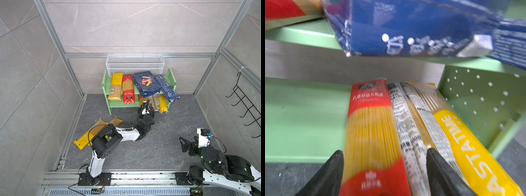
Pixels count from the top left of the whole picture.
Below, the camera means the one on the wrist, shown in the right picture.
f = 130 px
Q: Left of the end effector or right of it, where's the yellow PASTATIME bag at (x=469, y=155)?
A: right
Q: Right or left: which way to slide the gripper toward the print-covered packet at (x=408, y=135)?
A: right
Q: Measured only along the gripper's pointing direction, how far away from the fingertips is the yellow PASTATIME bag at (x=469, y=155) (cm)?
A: 4.9 centimetres
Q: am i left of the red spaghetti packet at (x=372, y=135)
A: nope
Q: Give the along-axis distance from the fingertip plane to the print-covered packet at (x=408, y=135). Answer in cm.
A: 7.9 centimetres
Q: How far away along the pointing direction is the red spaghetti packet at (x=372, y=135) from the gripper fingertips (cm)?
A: 7.0 centimetres
